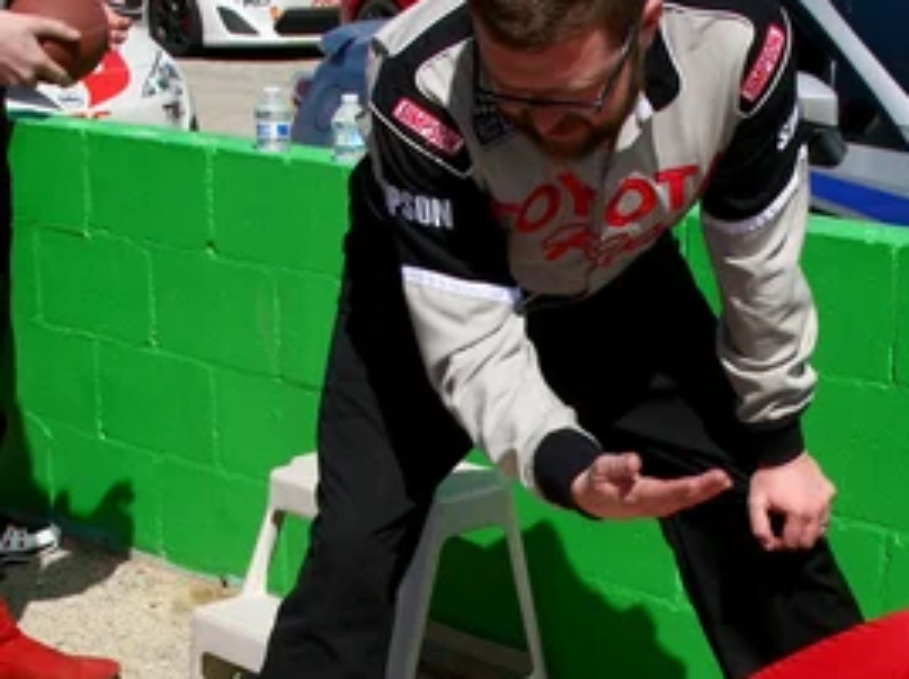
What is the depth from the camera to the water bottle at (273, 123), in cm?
554.3
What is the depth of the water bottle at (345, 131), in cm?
555.9
